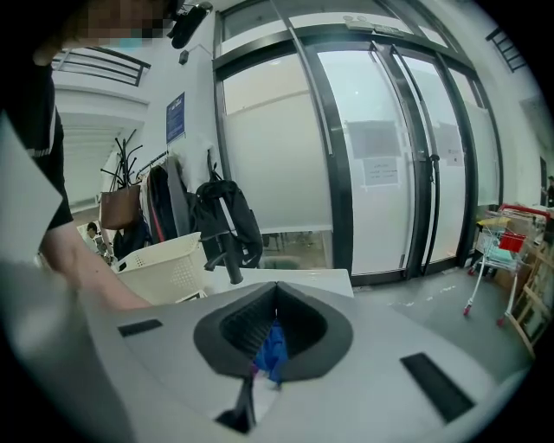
1. How far from the camera would you say the hanging black backpack at (220, 216) is? No need to be exact.
Estimated at 687 millimetres.
